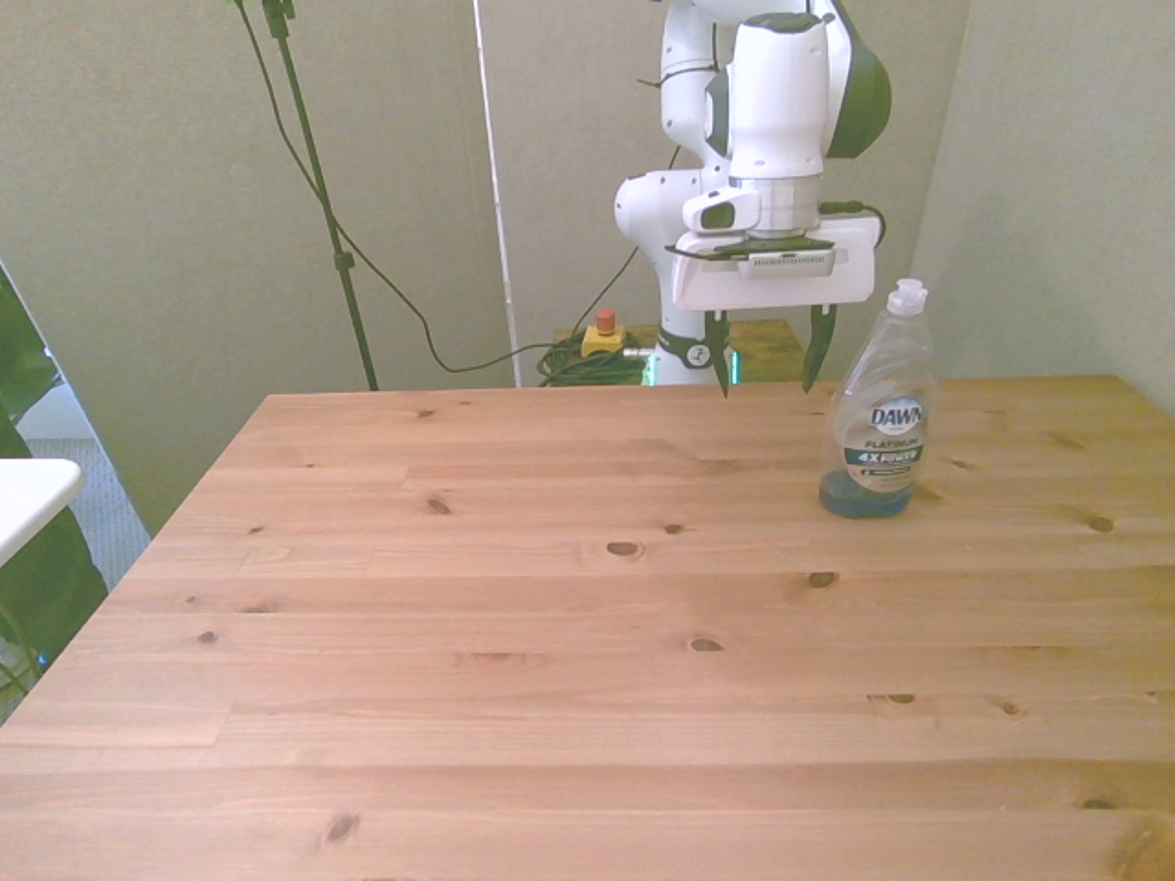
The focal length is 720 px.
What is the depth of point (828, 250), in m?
0.696
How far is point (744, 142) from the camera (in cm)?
64.6
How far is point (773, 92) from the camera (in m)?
0.612
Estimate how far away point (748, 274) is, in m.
0.707
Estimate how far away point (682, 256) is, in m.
0.694
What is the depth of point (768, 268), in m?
0.704
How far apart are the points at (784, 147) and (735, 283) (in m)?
0.131
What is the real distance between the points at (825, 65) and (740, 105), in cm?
7.5
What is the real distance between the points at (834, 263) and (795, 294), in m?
0.046
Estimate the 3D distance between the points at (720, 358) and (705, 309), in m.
0.059
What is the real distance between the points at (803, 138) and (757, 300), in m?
0.153
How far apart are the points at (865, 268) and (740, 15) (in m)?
0.348
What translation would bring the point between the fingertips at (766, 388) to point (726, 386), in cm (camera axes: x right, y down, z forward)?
-4.6, -0.1, -1.1
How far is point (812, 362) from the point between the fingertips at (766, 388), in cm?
5.5
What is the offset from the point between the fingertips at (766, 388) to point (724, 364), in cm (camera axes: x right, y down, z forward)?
-5.0, -2.3, -2.3
